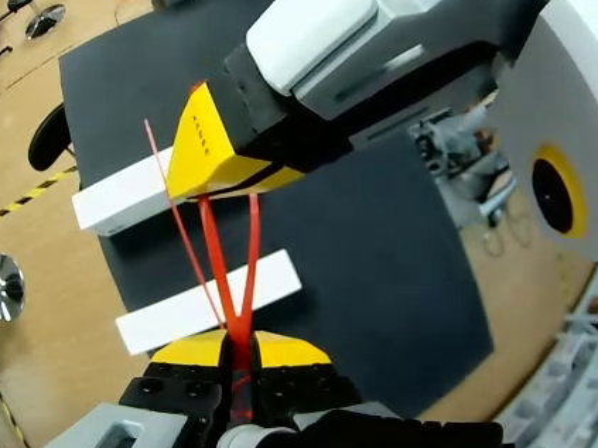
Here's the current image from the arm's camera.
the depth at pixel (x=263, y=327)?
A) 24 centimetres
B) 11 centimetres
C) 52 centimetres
C
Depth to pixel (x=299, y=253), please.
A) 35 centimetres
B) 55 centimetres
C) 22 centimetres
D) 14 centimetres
B
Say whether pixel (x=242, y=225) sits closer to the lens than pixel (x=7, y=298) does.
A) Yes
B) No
A
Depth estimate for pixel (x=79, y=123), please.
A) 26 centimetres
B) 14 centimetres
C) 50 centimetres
C
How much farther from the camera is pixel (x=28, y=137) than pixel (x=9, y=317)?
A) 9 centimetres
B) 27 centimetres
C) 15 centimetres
C
